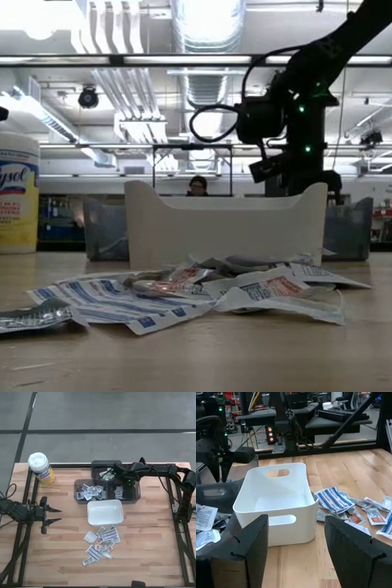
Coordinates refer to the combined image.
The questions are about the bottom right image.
### After going 20 inches forward, am I still short of the white dish at (280,503)?
(1) Yes (2) No
2

### Should the hand be moved left or right to match up with the white dish at (280,503)?
(1) right (2) left
2

